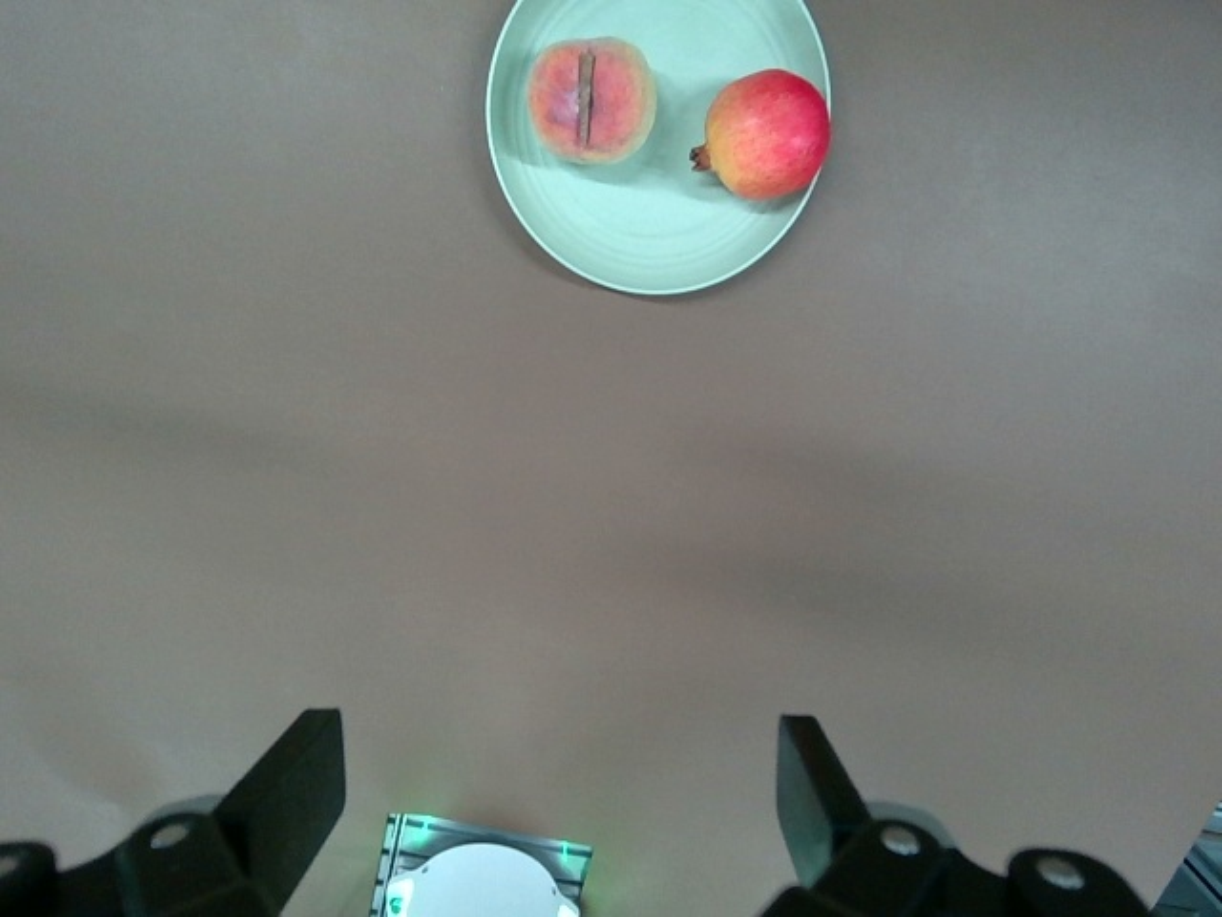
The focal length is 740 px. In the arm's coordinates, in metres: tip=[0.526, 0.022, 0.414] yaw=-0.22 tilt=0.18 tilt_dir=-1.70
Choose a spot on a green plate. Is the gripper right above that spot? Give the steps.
Green plate: at (642, 224)
Going straight down, the gripper lands at: (585, 381)
Offset right in the picture ≈ 0.043 m
Offset up in the picture ≈ 0.114 m
Picture right, in the arm's axes = (cos(yaw), sin(yaw)) = (cos(-0.22), sin(-0.22)) = (0.976, -0.218)
Picture up, in the arm's axes = (-sin(yaw), cos(yaw)) = (0.218, 0.976)
Move = offset right · picture right + offset up · picture up = 0.043 · (0.976, -0.218) + 0.114 · (0.218, 0.976) = (0.067, 0.102) m
Goal = tip + move = (0.526, 0.022) + (0.067, 0.102) = (0.593, 0.124) m
Length of the move = √(0.067² + 0.102²) = 0.122 m
Lined up (within 0.02 m)? 0.122 ≥ 0.02, so no
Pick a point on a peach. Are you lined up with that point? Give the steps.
Peach: at (592, 96)
Going straight down, the gripper lands at: (585, 381)
Offset right in the picture ≈ 0.010 m
Offset up in the picture ≈ 0.186 m
Picture right, in the arm's axes = (cos(yaw), sin(yaw)) = (cos(-0.22), sin(-0.22)) = (0.976, -0.218)
Picture up, in the arm's axes = (-sin(yaw), cos(yaw)) = (0.218, 0.976)
Move = offset right · picture right + offset up · picture up = 0.010 · (0.976, -0.218) + 0.186 · (0.218, 0.976) = (0.050, 0.179) m
Goal = tip + move = (0.526, 0.022) + (0.050, 0.179) = (0.576, 0.201) m
Length of the move = √(0.050² + 0.179²) = 0.186 m
Lined up (within 0.02 m)? 0.186 ≥ 0.02, so no
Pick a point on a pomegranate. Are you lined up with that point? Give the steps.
Pomegranate: at (770, 123)
Going straight down, the gripper lands at: (585, 381)
Offset right in the picture ≈ 0.116 m
Offset up in the picture ≈ 0.169 m
Picture right, in the arm's axes = (cos(yaw), sin(yaw)) = (cos(-0.22), sin(-0.22)) = (0.976, -0.218)
Picture up, in the arm's axes = (-sin(yaw), cos(yaw)) = (0.218, 0.976)
Move = offset right · picture right + offset up · picture up = 0.116 · (0.976, -0.218) + 0.169 · (0.218, 0.976) = (0.150, 0.140) m
Goal = tip + move = (0.526, 0.022) + (0.150, 0.140) = (0.676, 0.162) m
Length of the move = √(0.150² + 0.140²) = 0.205 m
Lined up (within 0.02 m)? 0.205 ≥ 0.02, so no
